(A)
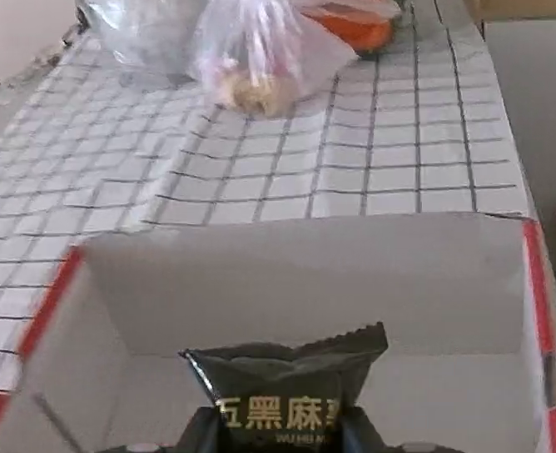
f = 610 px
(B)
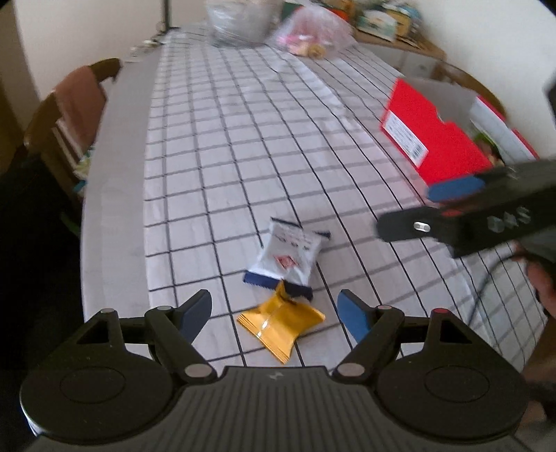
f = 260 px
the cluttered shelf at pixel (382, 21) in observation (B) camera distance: 29.2 inches.
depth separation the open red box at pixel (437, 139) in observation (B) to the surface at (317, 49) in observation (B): 10.4 inches.
